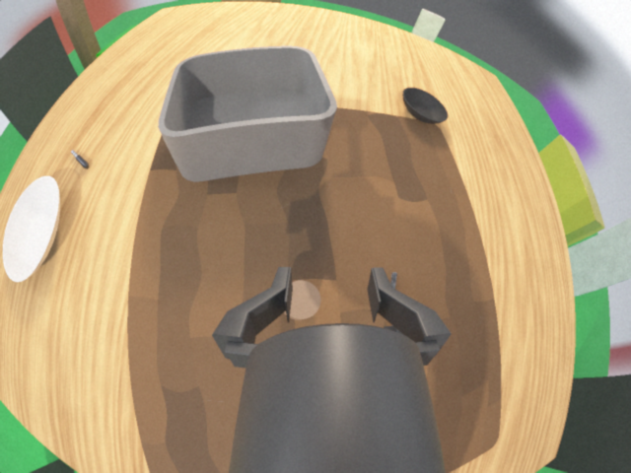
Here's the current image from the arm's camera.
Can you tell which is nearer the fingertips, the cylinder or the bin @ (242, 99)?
The cylinder
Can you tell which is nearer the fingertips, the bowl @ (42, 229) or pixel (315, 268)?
Pixel (315, 268)
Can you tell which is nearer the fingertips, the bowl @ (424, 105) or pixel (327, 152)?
Pixel (327, 152)
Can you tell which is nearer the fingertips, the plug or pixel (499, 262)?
Pixel (499, 262)
